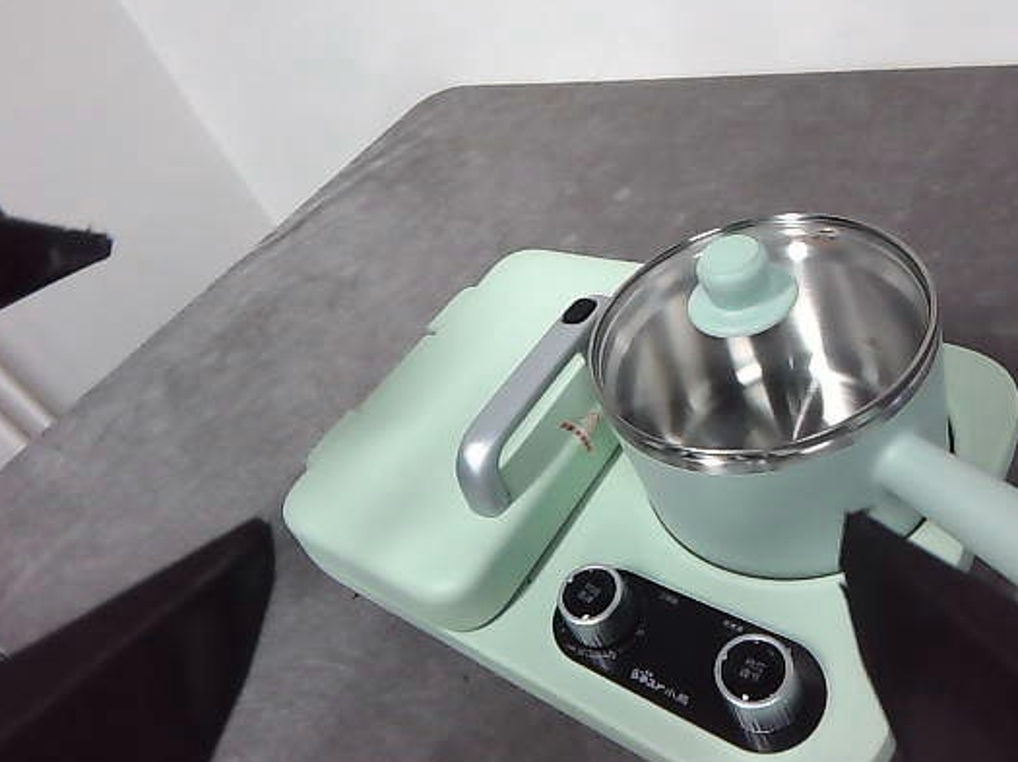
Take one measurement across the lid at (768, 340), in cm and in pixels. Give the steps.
Actual size ≈ 15.2 cm
Endpoints: (601, 396), (930, 286)
Apparent size = √((930 - 601)² + (396 - 286)²) = 347 px
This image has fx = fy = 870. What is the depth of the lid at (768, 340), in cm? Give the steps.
Distance = focal length × actual size / apparent size = 870 × 15.2 / 347 = 38.1 cm
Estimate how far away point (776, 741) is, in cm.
34.8
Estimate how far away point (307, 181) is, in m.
1.546
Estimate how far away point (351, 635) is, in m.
0.541
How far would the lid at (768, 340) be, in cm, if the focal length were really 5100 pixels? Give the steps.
Distance = focal length × actual size / apparent size = 5100 × 15.2 / 347 = 223.4 cm
